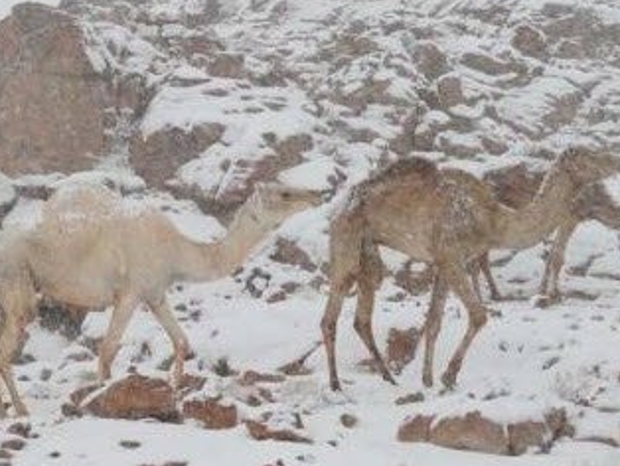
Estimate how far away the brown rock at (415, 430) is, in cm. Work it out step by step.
Edges: (398, 428), (431, 428)
Physical size ≈ 30.3 cm
Size in the image = 431 - 398 = 33 px
Focal length ≈ 1120 px
Depth = focal length · physical size / size in the image = 1120 · 30.3 / 33 = 1028.4 cm
